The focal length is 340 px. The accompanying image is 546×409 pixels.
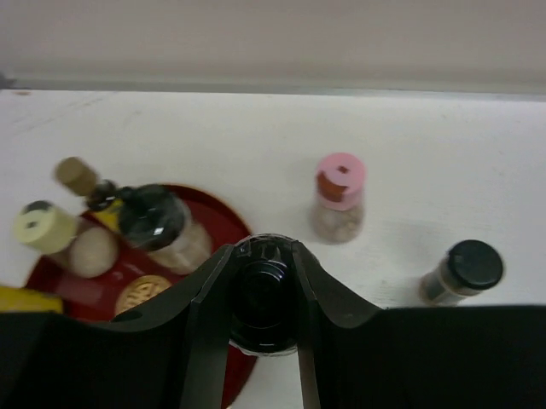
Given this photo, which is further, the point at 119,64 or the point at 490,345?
the point at 119,64

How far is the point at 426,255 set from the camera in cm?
37.3

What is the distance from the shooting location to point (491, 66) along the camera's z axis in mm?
437

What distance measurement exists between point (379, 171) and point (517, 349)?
0.418 m

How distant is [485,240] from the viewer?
371mm

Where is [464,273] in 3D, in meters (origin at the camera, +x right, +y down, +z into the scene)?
(0.148, 0.052, 0.259)

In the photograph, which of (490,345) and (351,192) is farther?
(351,192)

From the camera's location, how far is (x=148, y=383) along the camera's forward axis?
0.054 meters

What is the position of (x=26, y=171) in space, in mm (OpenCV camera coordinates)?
(-384, -56, 514)

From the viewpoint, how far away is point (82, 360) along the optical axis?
37 millimetres

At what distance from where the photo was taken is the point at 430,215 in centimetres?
39.4

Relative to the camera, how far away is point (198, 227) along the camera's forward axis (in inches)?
14.61

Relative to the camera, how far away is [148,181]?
47.2 cm

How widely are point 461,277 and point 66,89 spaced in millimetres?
671

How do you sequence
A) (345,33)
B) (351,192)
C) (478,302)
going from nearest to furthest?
(351,192) → (478,302) → (345,33)

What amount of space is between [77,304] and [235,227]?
0.212m

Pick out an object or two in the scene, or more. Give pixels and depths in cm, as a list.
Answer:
- black-capped bottle (461, 271): 26.0 cm
- pink-capped bottle (339, 196): 30.6 cm

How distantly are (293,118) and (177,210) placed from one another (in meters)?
0.247
